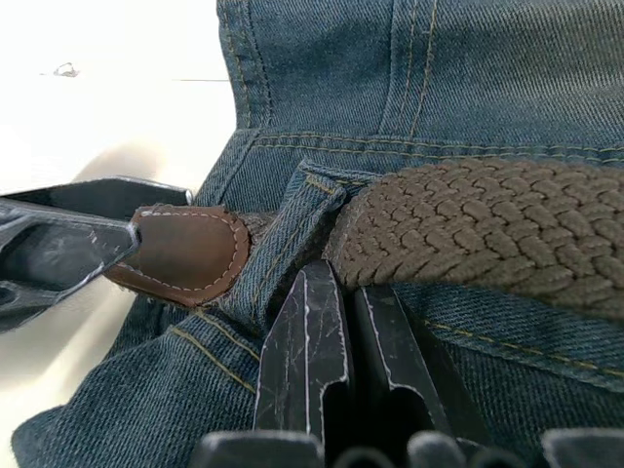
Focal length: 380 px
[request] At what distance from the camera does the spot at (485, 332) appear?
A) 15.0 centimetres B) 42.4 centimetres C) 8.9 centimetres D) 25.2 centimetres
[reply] C
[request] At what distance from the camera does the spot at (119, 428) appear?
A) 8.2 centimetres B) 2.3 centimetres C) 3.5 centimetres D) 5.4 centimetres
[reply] A
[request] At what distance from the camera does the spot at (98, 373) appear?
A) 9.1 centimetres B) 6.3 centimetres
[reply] A
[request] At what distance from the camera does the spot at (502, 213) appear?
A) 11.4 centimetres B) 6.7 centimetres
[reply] B
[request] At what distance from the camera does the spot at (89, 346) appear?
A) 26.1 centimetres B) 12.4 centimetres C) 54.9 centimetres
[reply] B
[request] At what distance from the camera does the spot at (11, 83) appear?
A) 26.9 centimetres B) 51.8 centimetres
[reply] A
